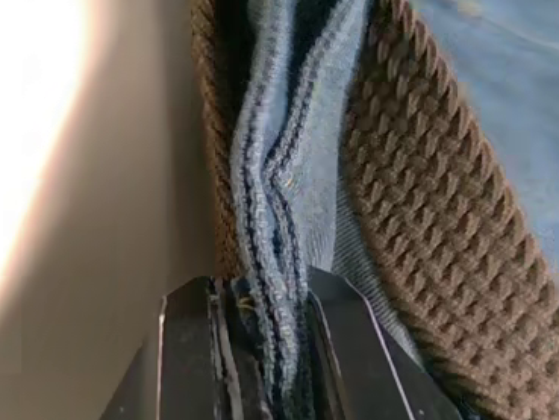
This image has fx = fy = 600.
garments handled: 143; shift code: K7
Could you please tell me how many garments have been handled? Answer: 143 garments
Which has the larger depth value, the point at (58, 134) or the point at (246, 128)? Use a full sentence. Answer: Comparing the point at (246, 128) and the point at (58, 134), the more distant object is the point at (58, 134).
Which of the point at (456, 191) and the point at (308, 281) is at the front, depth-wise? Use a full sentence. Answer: Comparing the point at (456, 191) and the point at (308, 281), the smaller distance from the camera belongs to the point at (308, 281).
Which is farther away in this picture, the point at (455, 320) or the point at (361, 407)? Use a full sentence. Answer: Of the point at (455, 320) and the point at (361, 407), the one with the larger depth is the point at (455, 320).
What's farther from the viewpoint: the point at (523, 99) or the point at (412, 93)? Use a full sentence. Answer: Ranking the point at (523, 99) and the point at (412, 93) by depth, the farther comes out as the point at (523, 99).
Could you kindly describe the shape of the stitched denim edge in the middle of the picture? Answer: It is a long, narrow, folded strip.
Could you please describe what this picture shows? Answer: A close-up shows dark gripper fingers at the bottom around a folded, stitched edge of blue denim, with a brown textured woven material beside it and a pale surface on the left.
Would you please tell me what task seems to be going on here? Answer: The gripper seems to be grasping or handling a piece of denim fabric.
